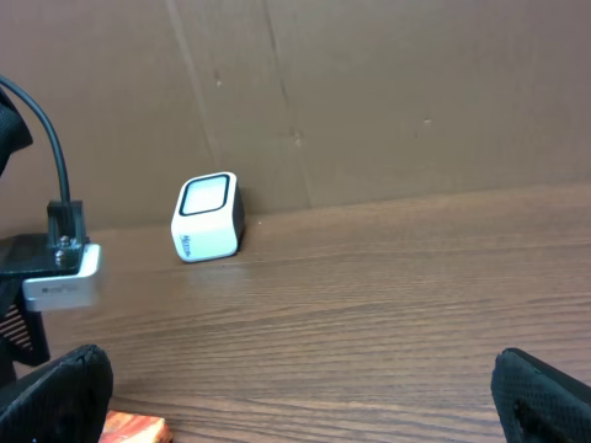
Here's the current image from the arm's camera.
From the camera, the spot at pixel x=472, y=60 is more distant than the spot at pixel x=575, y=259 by 4.6 inches.
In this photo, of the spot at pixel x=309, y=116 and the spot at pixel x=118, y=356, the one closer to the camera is the spot at pixel x=118, y=356.
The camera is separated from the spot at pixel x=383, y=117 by 22.4 inches.
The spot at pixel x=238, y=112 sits 24.4 inches from the camera.
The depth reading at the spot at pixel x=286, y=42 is 21.9 inches.
